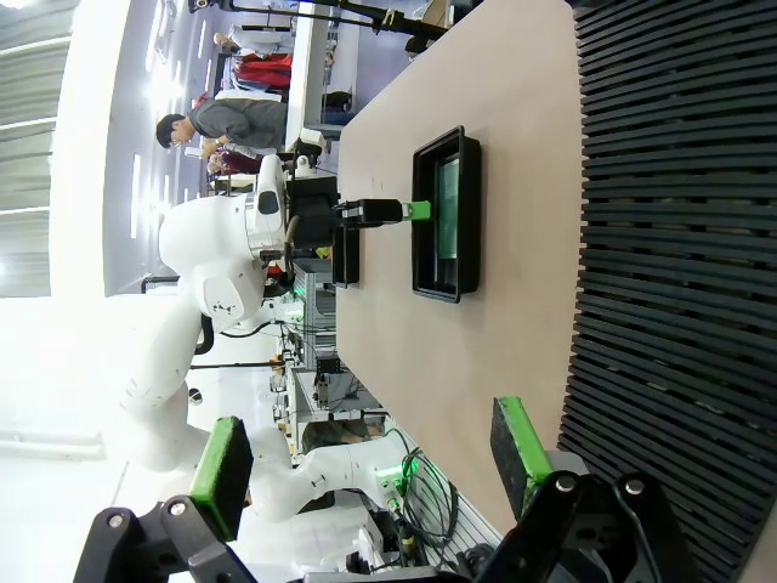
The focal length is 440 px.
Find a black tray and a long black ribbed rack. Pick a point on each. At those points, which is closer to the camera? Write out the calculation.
Black tray: pixel (446, 167), depth ≈ 53.4 cm
Long black ribbed rack: pixel (673, 391), depth ≈ 22.4 cm
Depths: 22.4 < 53.4
Closer to the camera: long black ribbed rack
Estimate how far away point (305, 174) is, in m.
0.519
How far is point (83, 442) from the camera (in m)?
3.771
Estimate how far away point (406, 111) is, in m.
0.659
